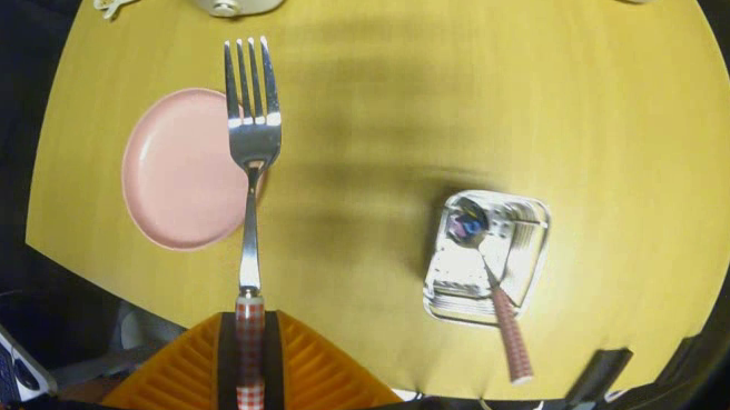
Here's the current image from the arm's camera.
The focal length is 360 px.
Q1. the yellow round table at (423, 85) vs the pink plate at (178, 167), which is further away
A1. the pink plate

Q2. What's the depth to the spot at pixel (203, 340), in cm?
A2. 11.0 cm

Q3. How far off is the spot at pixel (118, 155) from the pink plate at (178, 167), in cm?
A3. 13.4 cm

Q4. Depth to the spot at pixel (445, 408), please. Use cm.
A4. 7.7 cm

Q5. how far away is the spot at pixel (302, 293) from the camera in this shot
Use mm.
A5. 371 mm

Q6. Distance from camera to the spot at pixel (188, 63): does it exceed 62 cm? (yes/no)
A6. no

